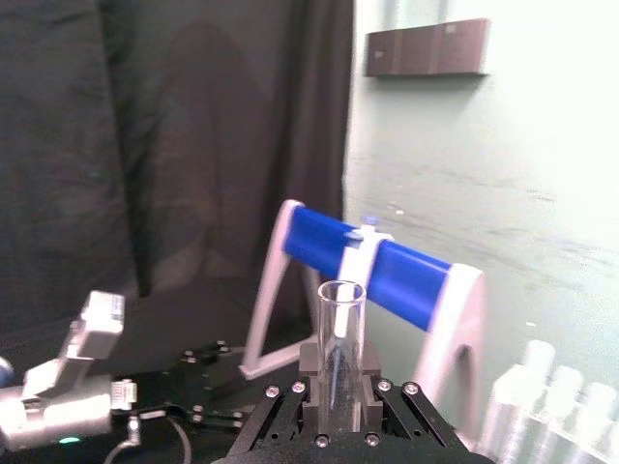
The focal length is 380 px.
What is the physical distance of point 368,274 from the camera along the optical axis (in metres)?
0.42

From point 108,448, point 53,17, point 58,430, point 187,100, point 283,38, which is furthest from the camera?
point 283,38

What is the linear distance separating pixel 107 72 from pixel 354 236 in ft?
1.75

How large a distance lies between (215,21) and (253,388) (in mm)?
665

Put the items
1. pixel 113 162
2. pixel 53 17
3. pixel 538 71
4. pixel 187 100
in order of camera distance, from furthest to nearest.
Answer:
pixel 187 100 > pixel 113 162 > pixel 538 71 > pixel 53 17

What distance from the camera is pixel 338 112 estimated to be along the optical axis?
0.89 m

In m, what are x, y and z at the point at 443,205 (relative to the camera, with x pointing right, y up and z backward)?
(0.282, 0.058, -0.795)

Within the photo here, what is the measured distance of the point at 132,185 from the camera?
28.94 inches

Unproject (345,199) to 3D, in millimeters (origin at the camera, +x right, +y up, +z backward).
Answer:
(97, 87, -1000)

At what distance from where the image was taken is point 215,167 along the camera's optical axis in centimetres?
82.8

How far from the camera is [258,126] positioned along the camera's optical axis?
0.84 m

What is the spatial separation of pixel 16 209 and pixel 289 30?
0.62 metres

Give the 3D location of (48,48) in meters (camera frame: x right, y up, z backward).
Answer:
(-0.396, 0.281, -0.575)

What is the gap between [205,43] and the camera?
731 mm

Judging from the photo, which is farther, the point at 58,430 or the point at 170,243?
the point at 170,243

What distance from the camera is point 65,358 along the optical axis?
0.31 m

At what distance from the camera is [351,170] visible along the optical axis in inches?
38.13

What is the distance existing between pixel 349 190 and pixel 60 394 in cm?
76.7

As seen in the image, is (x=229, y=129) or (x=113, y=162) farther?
(x=229, y=129)

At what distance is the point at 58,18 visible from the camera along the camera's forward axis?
569mm

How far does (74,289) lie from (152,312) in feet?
0.49

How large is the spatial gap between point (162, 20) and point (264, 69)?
0.720 feet

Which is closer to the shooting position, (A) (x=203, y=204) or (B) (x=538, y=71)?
(B) (x=538, y=71)
